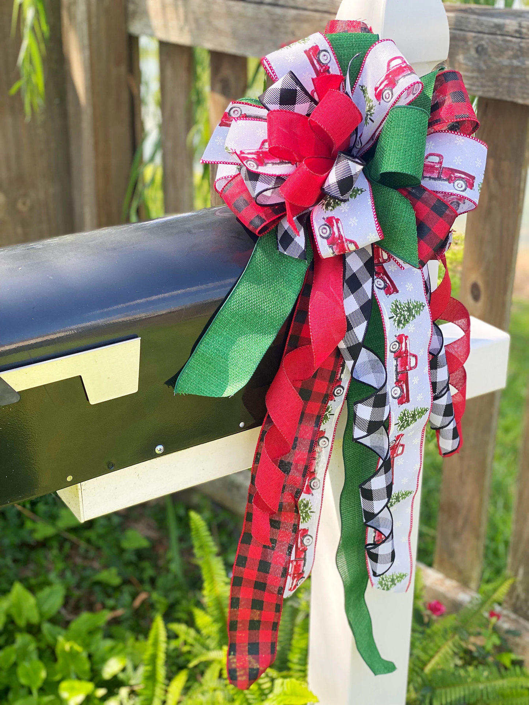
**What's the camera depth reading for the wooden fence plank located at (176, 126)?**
roughly 2484 millimeters

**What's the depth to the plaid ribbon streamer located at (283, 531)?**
roughly 1231 millimeters

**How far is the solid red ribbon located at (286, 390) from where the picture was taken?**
roughly 1153 millimeters

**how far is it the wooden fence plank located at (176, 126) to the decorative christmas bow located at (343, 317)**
roughly 1470 millimeters

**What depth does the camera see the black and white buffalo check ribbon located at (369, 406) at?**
roughly 1172 millimeters

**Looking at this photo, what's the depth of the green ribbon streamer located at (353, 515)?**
roughly 1257 millimeters

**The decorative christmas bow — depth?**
roughly 1122 millimeters

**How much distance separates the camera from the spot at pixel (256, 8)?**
roughly 2139 millimeters

